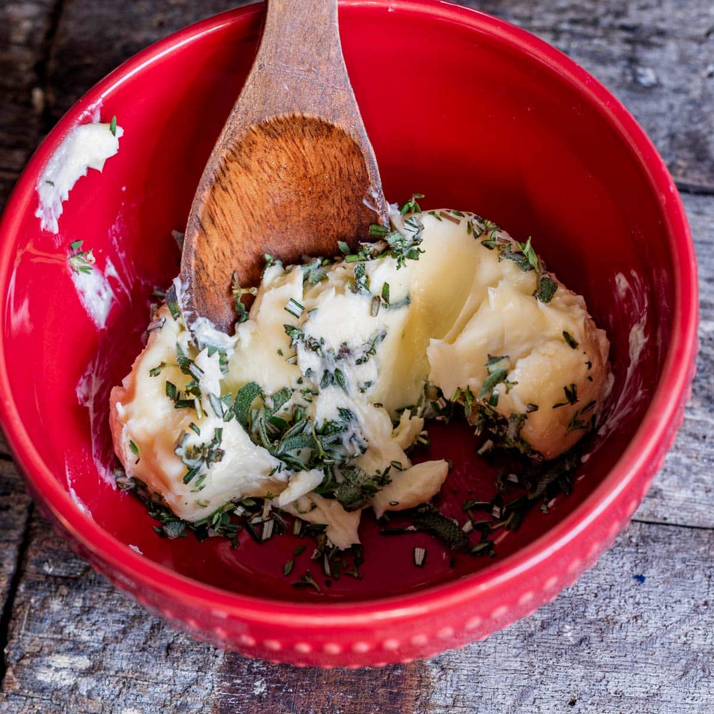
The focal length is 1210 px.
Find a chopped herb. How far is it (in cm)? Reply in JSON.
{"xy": [440, 528], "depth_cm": 25.5}
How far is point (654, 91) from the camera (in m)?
0.308
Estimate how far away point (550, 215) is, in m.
0.271
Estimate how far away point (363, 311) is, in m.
0.256
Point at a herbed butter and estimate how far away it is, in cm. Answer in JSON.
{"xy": [360, 375], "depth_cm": 25.7}
